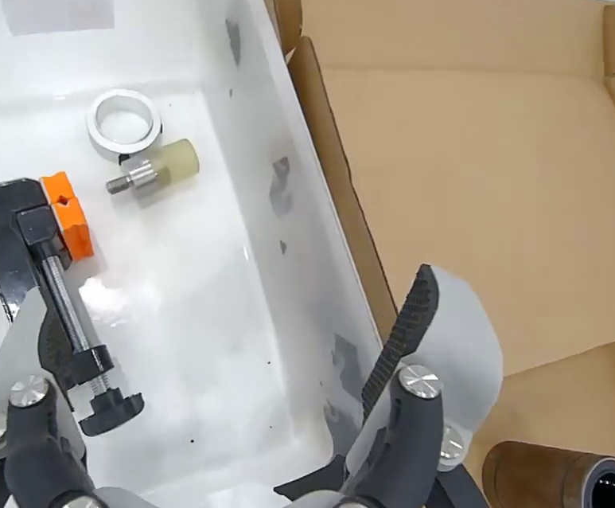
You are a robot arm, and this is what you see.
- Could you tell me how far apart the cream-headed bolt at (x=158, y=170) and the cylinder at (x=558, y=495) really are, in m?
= 0.300
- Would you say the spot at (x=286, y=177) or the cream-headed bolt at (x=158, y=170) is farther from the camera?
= cream-headed bolt at (x=158, y=170)
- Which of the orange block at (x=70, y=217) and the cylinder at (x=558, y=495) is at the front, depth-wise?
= orange block
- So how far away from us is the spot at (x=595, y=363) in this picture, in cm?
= 33.3
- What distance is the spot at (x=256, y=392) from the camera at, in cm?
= 22.3
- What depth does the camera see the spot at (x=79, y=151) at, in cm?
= 23.2
